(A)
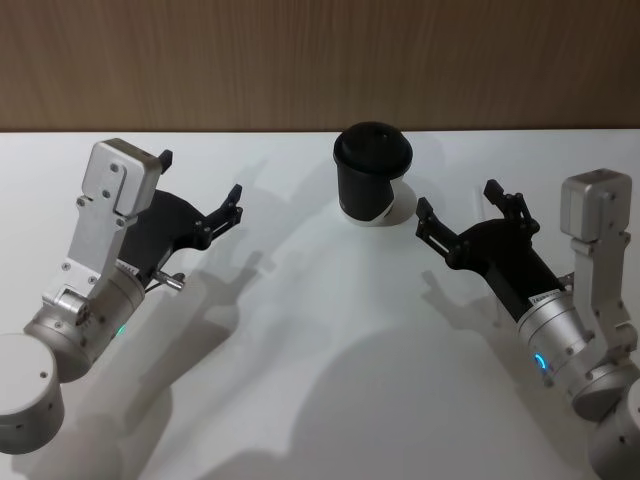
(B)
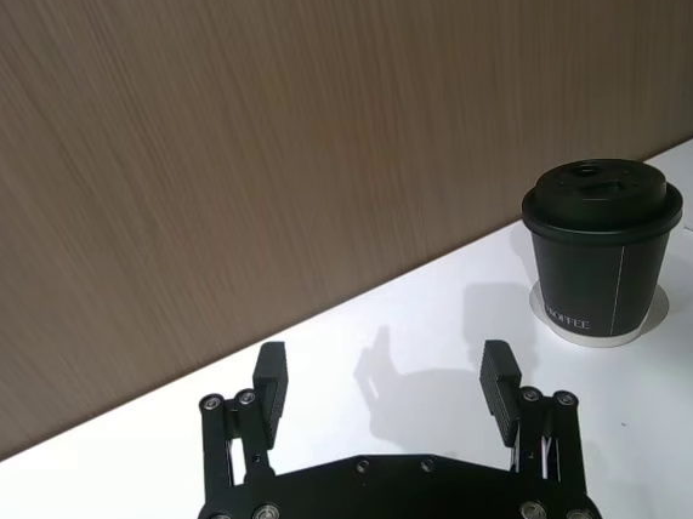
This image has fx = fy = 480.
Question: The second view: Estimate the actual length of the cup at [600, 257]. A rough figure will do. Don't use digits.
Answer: Five inches.

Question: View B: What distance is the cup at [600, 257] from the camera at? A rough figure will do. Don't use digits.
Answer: Eleven inches.

